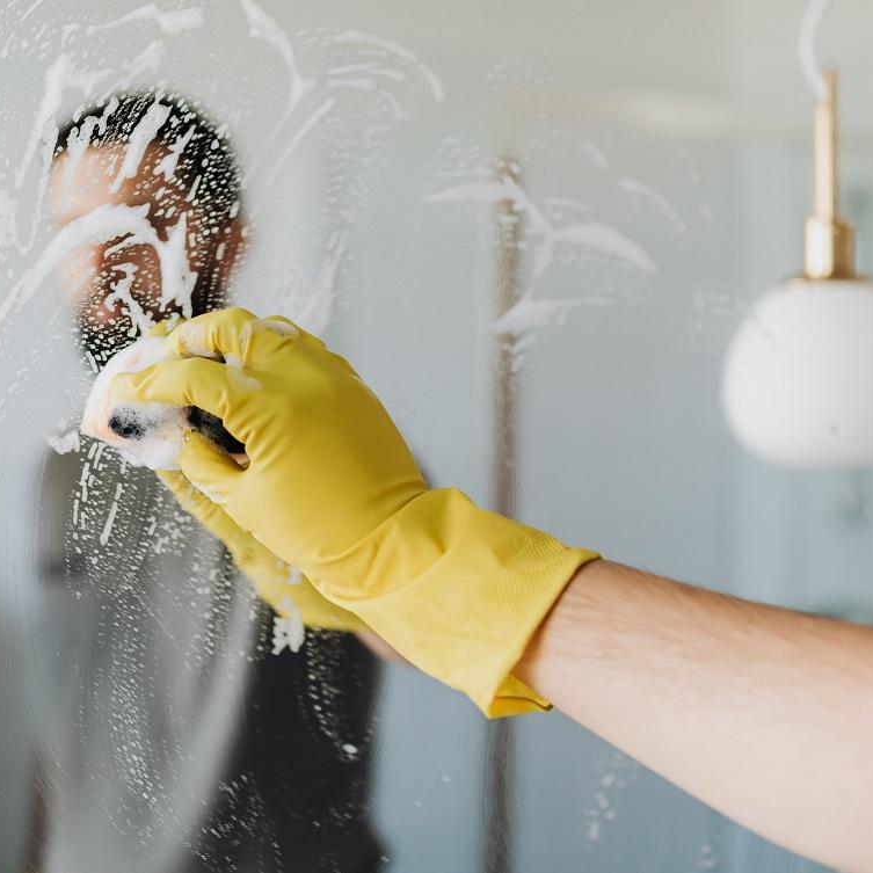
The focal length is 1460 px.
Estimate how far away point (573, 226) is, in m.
0.80
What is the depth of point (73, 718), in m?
0.78
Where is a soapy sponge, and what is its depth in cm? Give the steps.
Pixel: (146, 420)
Opposite edges: (95, 379), (237, 452)
Size in the image = √((237 - 95)² + (452 - 379)²) = 160 px
Physical size ≈ 8.1 cm
Depth = focal length × physical size / size in the image = 1460 × 8.1 / 160 = 73.9 cm
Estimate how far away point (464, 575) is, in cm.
69.9
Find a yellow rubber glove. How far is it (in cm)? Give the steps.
Pixel: (359, 504)
Opposite edges: (173, 335), (546, 700)
Size in the image = √((546 - 173)² + (700 - 335)²) = 522 px
Physical size ≈ 26.2 cm
Depth = focal length × physical size / size in the image = 1460 × 26.2 / 522 = 73.3 cm
